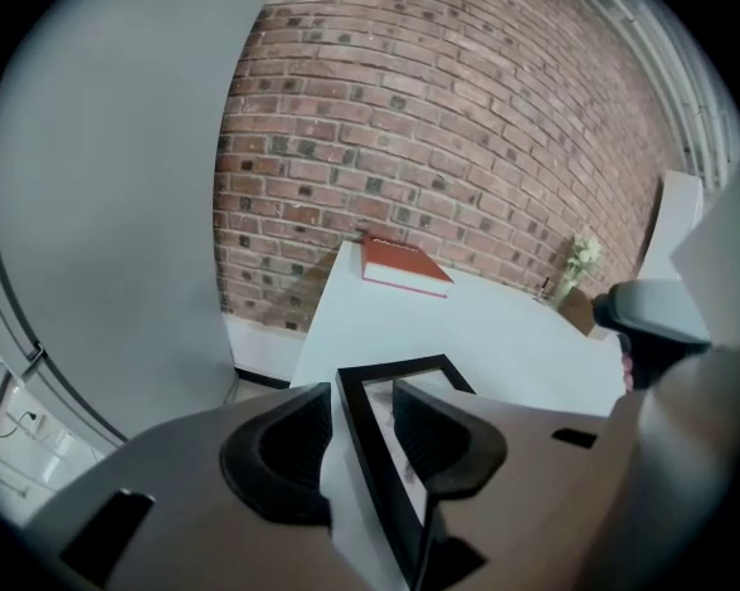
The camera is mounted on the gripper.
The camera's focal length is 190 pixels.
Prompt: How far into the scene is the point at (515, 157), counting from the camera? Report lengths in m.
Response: 0.41 m

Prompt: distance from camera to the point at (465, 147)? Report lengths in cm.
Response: 41 cm

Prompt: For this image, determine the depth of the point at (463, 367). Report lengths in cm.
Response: 20 cm

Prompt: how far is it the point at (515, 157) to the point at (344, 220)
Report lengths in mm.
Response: 555 mm

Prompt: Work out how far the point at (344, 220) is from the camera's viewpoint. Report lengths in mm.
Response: 504 mm

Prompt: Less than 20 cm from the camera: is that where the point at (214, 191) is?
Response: no

